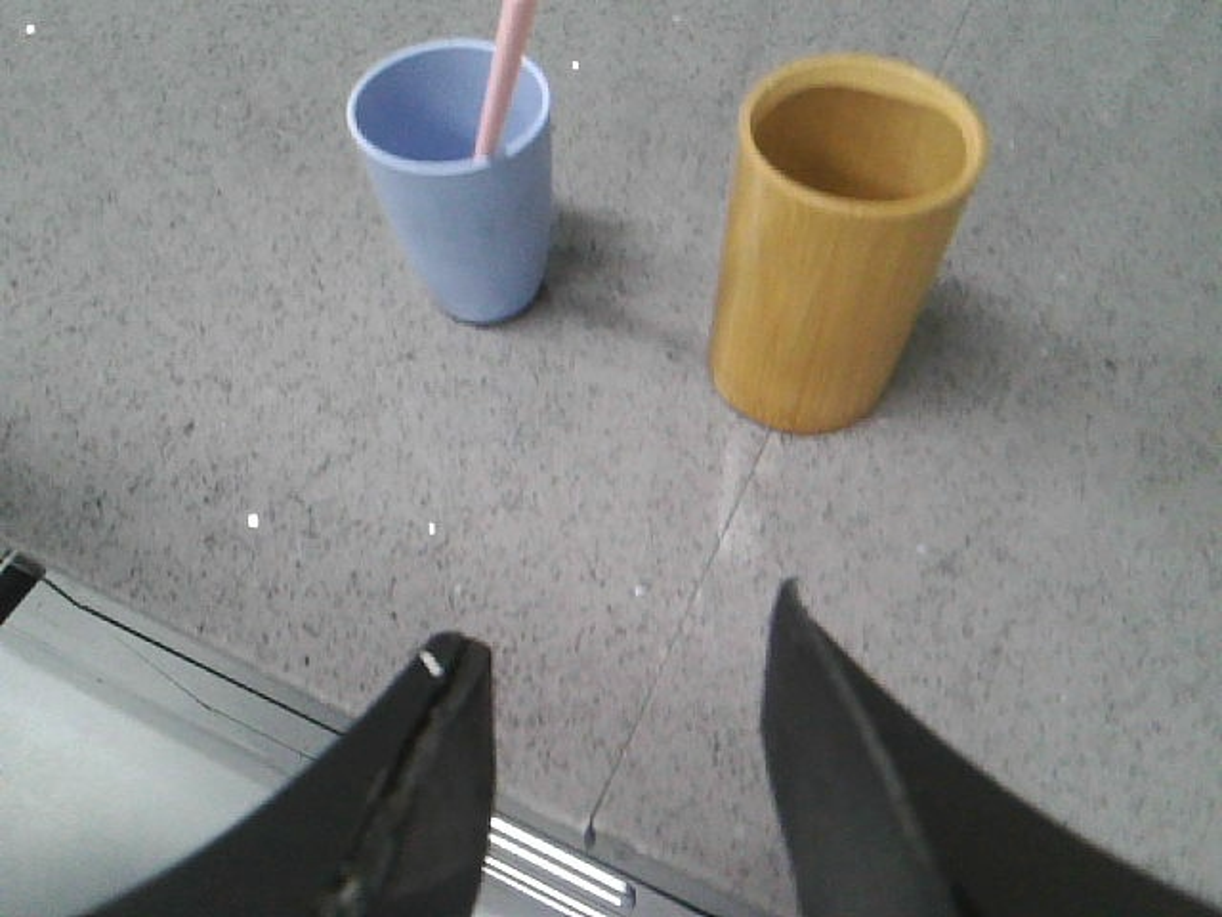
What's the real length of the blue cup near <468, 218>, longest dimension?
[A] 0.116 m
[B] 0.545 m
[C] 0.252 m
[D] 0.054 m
[A]
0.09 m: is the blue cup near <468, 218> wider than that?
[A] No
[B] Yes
[A]
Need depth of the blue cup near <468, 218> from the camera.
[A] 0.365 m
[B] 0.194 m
[A]
